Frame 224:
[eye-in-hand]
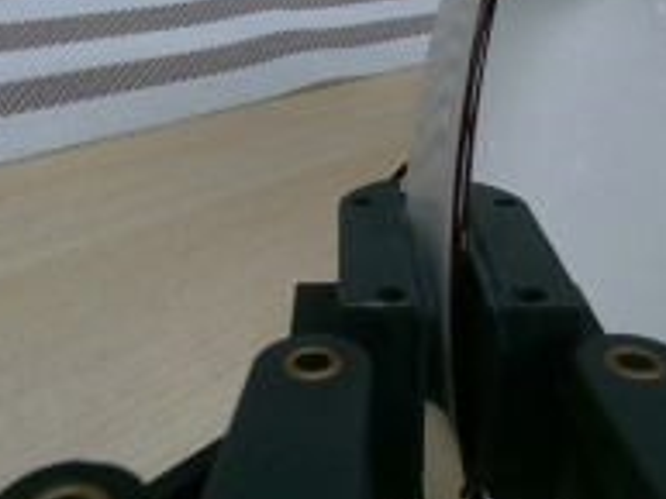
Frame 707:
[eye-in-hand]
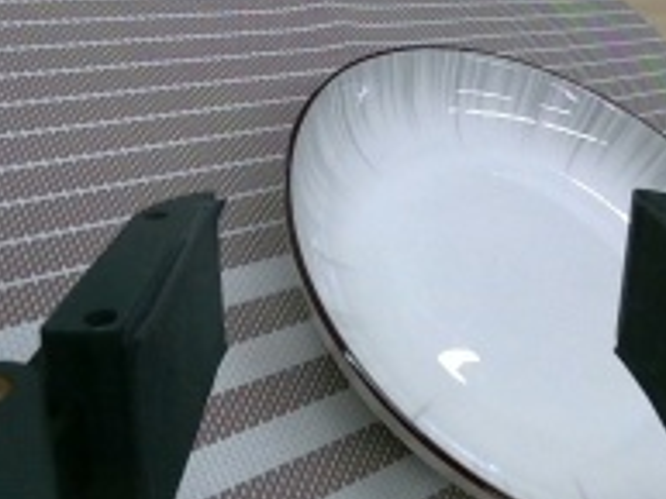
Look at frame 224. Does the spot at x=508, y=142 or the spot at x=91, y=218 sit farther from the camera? the spot at x=91, y=218
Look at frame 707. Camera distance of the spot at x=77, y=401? 7.1 cm
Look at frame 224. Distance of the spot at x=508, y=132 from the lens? 15.9 cm
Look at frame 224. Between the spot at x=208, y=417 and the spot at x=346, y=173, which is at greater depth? the spot at x=346, y=173
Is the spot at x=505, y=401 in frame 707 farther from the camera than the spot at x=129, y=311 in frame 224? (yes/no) yes
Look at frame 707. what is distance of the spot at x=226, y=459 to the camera 18.3 cm
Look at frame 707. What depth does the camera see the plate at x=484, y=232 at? 26.0 cm
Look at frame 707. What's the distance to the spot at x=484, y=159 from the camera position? 27.6 cm
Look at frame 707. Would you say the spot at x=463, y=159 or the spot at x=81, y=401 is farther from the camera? the spot at x=463, y=159
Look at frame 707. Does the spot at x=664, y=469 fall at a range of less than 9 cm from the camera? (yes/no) no
